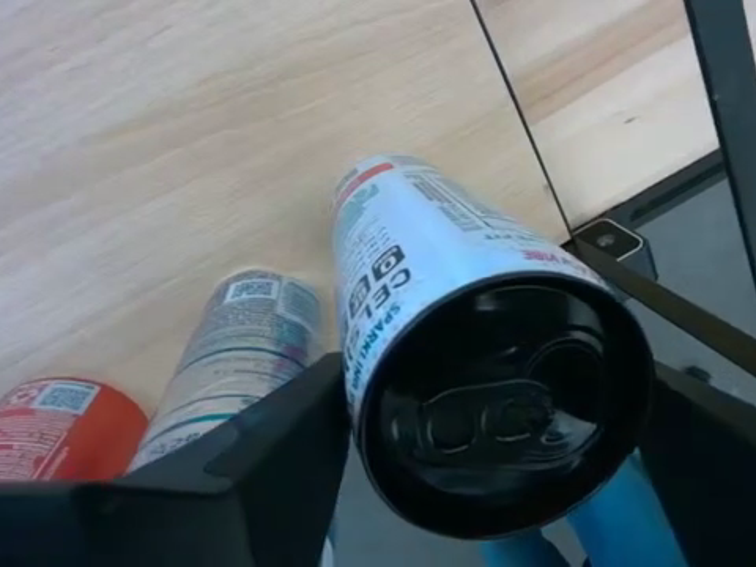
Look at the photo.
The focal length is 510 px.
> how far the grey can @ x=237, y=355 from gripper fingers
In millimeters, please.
Around 89 mm to the grey can @ x=237, y=355.
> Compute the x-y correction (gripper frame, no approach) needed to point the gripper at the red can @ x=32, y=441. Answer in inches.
Go 6.1 in left and 2.2 in down.
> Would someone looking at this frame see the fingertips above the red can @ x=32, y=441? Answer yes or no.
Yes.
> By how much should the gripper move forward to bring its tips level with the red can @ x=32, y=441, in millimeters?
50 mm or so.
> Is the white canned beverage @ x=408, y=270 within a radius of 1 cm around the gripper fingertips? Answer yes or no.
no
